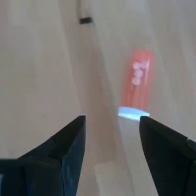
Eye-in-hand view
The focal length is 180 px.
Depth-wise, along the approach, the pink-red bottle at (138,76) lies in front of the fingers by 8.1 cm.
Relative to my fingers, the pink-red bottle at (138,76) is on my right.
